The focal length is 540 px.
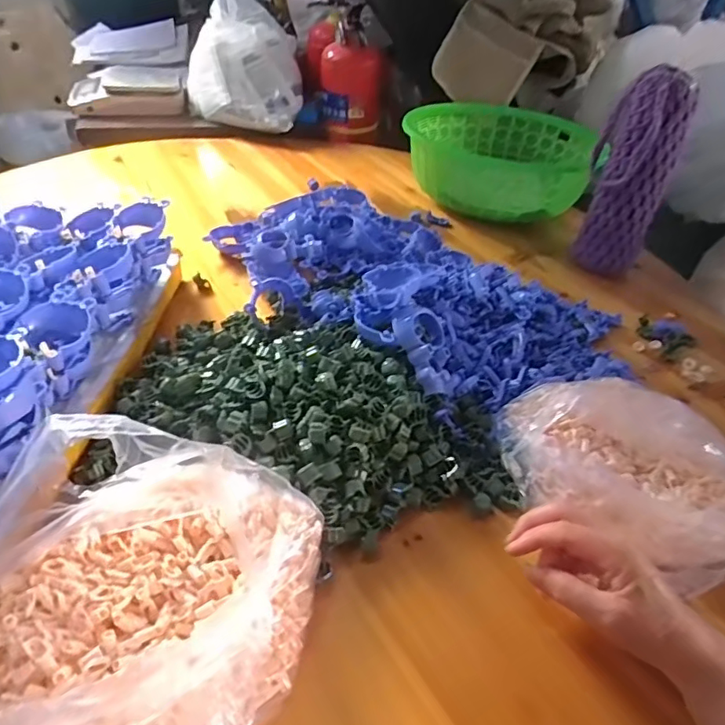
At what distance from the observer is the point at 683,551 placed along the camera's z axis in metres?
0.42

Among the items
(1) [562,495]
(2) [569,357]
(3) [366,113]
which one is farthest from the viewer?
(3) [366,113]

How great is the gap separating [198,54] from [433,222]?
69.6 cm

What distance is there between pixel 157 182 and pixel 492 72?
2.446ft

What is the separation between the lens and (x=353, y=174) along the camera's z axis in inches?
42.54

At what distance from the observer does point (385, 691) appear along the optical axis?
0.35 m

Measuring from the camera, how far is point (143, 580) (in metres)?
0.36

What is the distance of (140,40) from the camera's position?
1476 mm

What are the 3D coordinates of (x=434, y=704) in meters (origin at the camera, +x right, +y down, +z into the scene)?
(0.046, 0.221, 0.350)

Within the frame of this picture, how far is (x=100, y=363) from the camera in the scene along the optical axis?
20.88 inches

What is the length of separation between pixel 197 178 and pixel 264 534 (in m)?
0.80

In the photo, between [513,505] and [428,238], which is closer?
[513,505]

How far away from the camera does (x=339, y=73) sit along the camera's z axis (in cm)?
117.8

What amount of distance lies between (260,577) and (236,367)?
7.73 inches

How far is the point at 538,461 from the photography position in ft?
1.54

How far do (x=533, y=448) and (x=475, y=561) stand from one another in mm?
115

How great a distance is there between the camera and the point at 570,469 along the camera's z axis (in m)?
0.46

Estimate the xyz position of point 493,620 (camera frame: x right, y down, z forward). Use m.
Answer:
(0.094, 0.185, 0.389)

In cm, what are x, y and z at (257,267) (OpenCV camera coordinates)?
(-13.8, -12.5, 71.3)

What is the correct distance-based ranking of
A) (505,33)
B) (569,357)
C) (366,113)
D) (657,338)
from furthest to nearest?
(366,113)
(505,33)
(657,338)
(569,357)

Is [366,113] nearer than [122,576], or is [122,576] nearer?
[122,576]

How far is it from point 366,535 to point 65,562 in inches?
8.33

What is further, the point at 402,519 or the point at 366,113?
the point at 366,113
